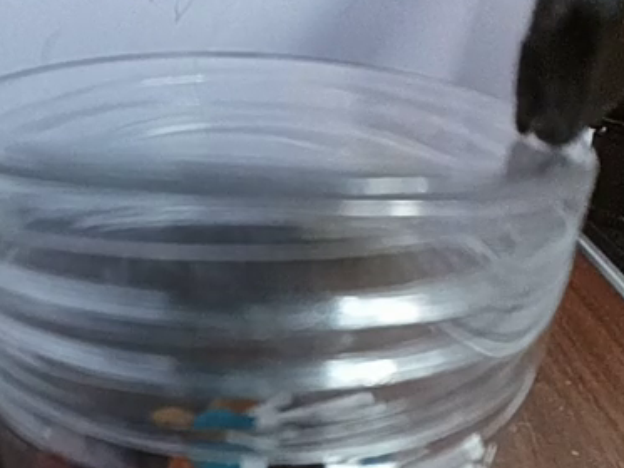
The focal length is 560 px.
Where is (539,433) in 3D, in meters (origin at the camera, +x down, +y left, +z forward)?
(0.069, -0.084, 0.184)

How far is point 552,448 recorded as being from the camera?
17.7 centimetres

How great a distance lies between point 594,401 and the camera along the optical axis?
201 millimetres

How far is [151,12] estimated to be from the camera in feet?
1.711

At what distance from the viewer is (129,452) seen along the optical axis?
0.136 ft

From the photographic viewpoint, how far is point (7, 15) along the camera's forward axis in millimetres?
514

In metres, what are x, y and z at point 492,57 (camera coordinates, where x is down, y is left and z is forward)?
(-0.180, -0.183, 0.536)

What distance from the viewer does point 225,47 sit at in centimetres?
53.7

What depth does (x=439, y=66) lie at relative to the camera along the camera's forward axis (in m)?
0.540

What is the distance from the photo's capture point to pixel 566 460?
171mm

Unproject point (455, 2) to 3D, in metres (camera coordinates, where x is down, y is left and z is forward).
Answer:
(-0.229, -0.143, 0.516)

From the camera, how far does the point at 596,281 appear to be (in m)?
0.304
